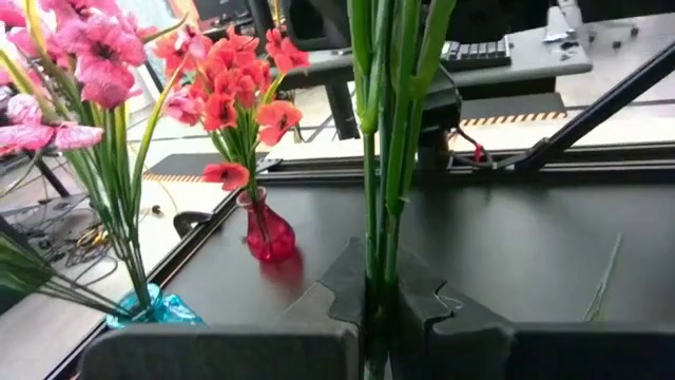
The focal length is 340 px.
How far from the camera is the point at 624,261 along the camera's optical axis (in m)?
0.352

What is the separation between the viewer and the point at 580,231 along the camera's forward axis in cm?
39.8

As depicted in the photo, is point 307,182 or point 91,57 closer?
point 91,57

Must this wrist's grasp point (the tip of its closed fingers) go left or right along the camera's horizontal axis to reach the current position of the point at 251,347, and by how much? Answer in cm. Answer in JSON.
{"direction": "left", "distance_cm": 1.9}

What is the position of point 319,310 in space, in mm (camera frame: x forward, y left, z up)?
(62, 4, -21)

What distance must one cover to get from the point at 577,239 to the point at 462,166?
0.197 m

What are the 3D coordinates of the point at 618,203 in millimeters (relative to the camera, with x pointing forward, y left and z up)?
(418, -344, -12)

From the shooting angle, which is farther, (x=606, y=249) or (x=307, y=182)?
(x=307, y=182)

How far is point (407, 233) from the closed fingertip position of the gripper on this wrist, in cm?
37.1

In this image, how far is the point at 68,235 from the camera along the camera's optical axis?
2.572 metres

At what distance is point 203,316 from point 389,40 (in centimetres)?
45.5

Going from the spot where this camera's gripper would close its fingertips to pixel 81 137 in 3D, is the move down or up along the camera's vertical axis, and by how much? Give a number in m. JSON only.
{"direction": "up", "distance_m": 0.043}

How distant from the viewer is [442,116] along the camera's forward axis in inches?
19.64

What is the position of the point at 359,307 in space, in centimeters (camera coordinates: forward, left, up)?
(6.3, -0.3, -2.1)

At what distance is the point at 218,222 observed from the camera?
0.621 meters

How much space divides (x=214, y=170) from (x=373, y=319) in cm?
23.2

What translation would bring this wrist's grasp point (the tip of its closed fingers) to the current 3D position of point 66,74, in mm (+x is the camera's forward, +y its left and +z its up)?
(84, 167, 87)

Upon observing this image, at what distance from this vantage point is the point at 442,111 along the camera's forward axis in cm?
49.3

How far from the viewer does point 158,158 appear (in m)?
3.557

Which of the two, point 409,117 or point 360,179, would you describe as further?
point 360,179

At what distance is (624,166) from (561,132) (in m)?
0.098

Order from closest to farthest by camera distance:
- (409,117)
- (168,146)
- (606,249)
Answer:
(409,117) < (606,249) < (168,146)

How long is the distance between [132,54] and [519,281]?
39.6cm

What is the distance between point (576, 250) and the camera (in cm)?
37.7

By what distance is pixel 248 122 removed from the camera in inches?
12.47

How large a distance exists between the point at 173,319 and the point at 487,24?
0.327 meters

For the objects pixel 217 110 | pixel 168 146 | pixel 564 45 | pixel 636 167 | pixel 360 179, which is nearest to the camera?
pixel 217 110
